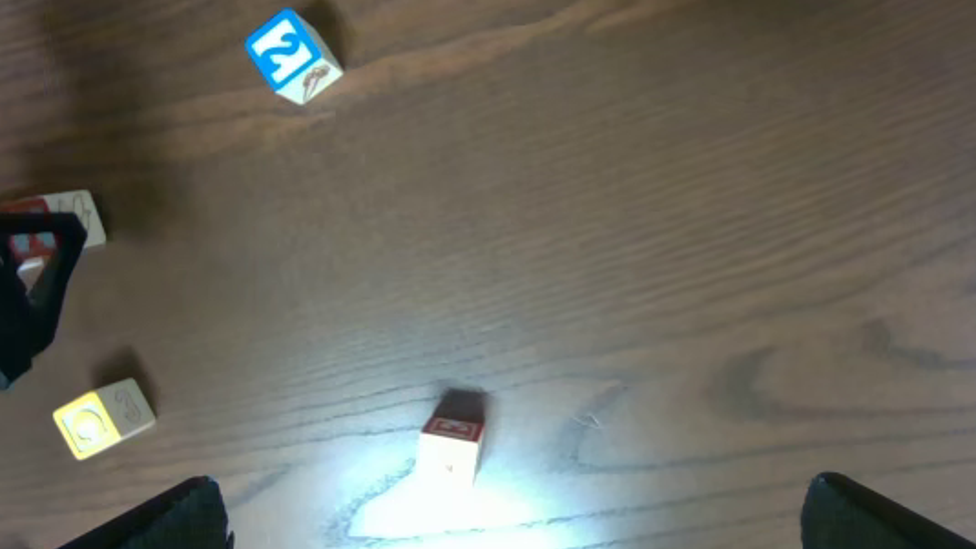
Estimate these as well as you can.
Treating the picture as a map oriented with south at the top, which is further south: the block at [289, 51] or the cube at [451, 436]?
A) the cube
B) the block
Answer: B) the block
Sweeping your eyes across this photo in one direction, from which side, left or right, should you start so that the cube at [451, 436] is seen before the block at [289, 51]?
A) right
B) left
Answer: A) right
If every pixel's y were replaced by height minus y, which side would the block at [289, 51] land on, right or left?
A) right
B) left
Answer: B) left
